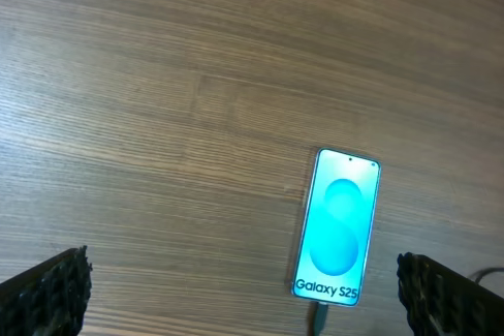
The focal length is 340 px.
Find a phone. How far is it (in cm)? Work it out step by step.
Position in the image: (329, 268)
Edges: (324, 300), (350, 154)
Size in the image = √((350 - 324)² + (300 - 154)²) = 148 px
Actual size ≈ 14.5 cm
Depth = focal length × actual size / size in the image = 340 × 14.5 / 148 = 33.3 cm
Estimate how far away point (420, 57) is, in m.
0.383
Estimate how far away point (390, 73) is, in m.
0.372
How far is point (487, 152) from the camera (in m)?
0.390
